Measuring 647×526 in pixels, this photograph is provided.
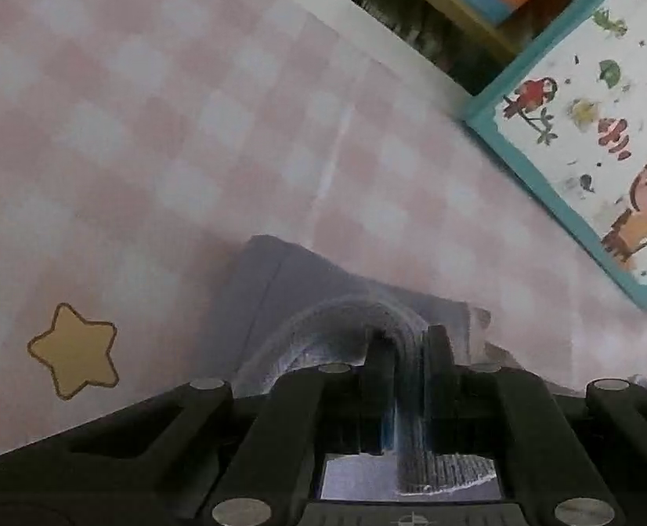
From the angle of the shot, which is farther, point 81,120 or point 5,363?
point 81,120

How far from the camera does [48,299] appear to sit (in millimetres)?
201

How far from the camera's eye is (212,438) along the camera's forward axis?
87 millimetres

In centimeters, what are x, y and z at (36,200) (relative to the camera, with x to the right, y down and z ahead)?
(-11.5, -2.2, 21.2)

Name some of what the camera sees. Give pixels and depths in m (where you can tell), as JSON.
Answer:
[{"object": "lavender ribbed cuff", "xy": [337, 325]}, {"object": "pink checked cloth", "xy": [102, 98], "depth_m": 0.247}]

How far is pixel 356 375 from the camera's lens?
105 millimetres

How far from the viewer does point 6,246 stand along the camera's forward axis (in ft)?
0.650

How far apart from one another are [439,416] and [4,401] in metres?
0.155

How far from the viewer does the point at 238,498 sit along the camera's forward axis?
0.067m

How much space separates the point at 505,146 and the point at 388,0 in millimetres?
153

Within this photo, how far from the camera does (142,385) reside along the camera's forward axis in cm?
20.9

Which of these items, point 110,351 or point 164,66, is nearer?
point 110,351

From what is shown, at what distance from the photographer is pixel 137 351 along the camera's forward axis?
21.3 centimetres

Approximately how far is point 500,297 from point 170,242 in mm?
201

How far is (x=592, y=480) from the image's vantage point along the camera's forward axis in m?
0.064

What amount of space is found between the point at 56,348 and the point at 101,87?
0.400 ft

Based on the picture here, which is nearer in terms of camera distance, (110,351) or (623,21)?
(110,351)

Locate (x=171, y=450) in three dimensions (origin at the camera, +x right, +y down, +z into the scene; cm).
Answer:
(-2.2, 2.6, 7.7)
